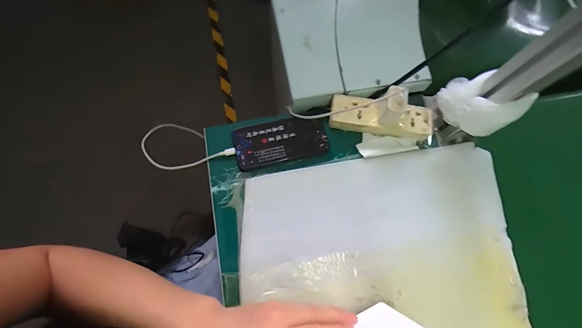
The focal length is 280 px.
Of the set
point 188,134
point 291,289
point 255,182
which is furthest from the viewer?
point 188,134

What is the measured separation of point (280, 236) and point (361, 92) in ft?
0.902

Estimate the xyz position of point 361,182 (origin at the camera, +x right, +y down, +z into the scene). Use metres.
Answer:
(0.111, 0.029, 0.440)

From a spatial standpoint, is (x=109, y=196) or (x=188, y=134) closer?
(x=109, y=196)

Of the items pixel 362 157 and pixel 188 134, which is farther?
pixel 188 134

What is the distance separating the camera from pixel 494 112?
369 millimetres

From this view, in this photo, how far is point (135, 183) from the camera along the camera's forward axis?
542 mm

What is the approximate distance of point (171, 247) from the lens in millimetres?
566

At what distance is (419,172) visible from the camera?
0.444 metres

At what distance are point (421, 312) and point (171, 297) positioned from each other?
1.121 ft

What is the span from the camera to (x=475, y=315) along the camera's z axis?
40.4 cm

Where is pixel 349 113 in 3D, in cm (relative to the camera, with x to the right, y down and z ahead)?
(9.8, -8.5, 46.5)

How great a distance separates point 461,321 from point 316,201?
0.269 meters

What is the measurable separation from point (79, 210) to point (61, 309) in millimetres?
265

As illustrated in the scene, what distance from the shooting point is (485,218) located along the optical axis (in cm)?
43.5

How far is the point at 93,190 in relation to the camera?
510 millimetres

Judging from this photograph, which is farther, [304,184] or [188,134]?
[188,134]

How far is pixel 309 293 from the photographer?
405mm

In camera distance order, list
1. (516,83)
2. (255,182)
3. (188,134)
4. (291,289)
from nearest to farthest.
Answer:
(516,83)
(291,289)
(255,182)
(188,134)

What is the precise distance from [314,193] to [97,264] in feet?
0.979

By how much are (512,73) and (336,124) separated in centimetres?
23.6

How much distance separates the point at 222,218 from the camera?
0.437 metres

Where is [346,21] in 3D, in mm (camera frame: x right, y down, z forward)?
(106, -271, 529)
